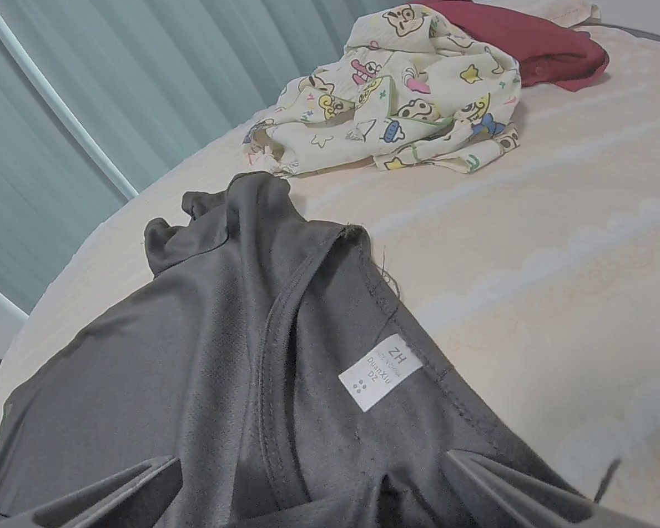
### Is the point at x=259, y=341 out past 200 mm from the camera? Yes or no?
No

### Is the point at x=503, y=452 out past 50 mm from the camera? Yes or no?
Yes

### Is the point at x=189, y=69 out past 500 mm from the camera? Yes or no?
Yes

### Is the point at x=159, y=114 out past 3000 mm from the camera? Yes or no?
No

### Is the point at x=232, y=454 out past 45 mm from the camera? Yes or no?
Yes

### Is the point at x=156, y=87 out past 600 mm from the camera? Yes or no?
Yes

